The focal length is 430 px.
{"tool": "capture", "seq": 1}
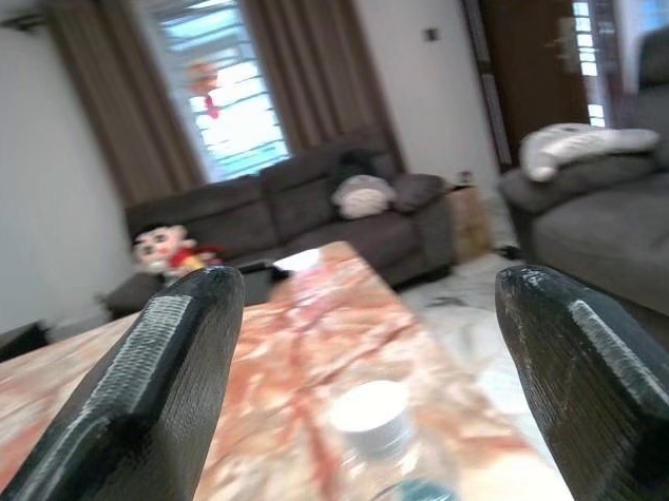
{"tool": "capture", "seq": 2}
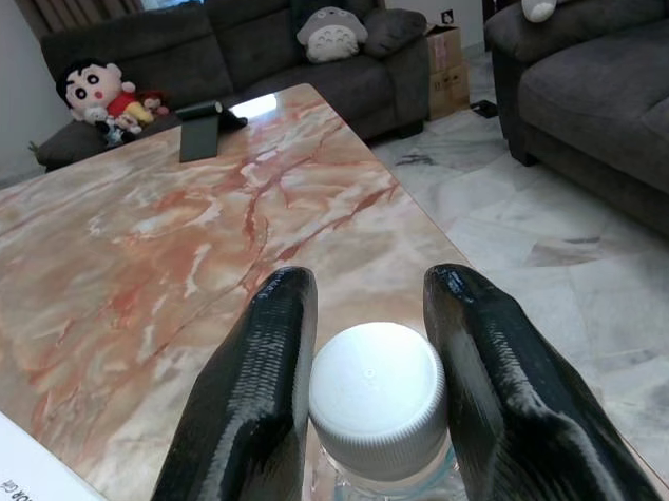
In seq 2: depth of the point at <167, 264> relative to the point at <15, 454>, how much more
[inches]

6.0 in more distance.

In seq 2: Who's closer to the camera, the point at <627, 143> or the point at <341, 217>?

Looks like the point at <341, 217>.

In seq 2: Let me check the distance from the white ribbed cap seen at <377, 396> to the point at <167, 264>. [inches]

About 15.0 in apart.

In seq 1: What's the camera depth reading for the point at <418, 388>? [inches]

That's 15.6 in.

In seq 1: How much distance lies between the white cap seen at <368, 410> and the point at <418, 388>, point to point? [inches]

Roughly 9.5 in.

